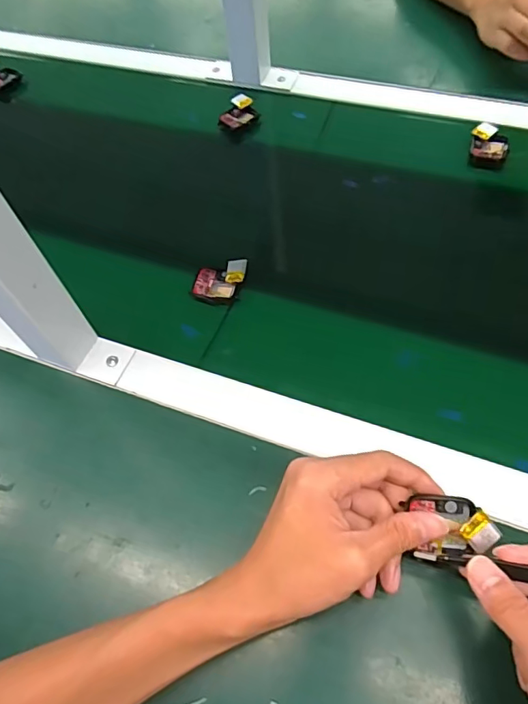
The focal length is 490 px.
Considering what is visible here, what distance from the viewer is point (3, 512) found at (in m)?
0.377

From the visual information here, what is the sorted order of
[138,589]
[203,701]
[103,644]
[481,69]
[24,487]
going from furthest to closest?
1. [481,69]
2. [24,487]
3. [138,589]
4. [203,701]
5. [103,644]

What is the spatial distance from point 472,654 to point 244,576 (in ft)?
0.489

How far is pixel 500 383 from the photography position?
0.427 metres

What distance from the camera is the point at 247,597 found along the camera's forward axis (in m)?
0.284

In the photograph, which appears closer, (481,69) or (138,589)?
(138,589)

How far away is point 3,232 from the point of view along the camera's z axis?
12.51 inches

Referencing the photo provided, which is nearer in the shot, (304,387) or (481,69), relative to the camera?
(304,387)

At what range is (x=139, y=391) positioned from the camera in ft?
1.380

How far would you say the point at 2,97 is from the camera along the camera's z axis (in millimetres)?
678

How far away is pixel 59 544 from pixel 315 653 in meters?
0.196

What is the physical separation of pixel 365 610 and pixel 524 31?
59.6cm

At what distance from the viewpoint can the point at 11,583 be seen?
0.348 metres

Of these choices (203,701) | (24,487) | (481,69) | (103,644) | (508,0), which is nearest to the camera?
(103,644)

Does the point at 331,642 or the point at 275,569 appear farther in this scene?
the point at 331,642

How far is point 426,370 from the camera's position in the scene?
426mm

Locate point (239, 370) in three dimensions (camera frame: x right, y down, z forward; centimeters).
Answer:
(-2.2, 1.7, 43.5)

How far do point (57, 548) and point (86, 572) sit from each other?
0.102 ft

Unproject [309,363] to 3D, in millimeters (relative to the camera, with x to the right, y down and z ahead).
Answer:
(40, 11, 436)

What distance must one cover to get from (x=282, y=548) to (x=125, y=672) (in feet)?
0.359

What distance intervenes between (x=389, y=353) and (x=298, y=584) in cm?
21.9

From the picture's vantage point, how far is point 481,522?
0.298m

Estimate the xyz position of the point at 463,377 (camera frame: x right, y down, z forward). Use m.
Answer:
(0.173, 0.022, 0.429)
